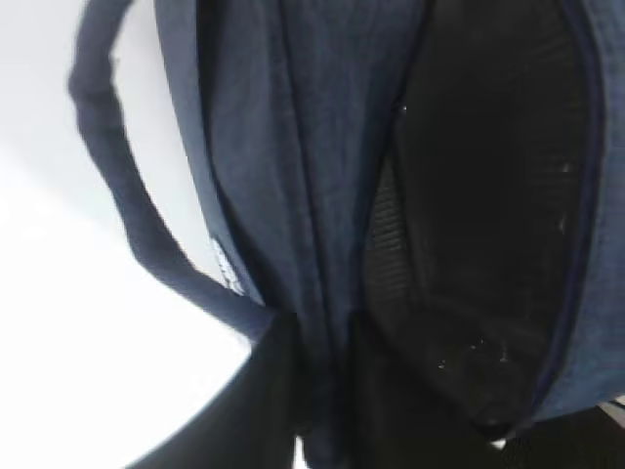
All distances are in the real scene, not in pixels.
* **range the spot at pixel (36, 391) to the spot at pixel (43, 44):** 19.3cm
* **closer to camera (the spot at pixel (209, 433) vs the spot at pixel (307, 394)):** the spot at pixel (209, 433)
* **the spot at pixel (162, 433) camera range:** 29.8cm
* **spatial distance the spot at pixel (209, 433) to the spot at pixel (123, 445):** 26.7cm
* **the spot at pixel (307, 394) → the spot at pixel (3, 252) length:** 23.7cm
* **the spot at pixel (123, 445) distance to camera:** 29.3cm
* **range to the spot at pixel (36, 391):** 27.9cm
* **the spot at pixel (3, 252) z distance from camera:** 27.0cm
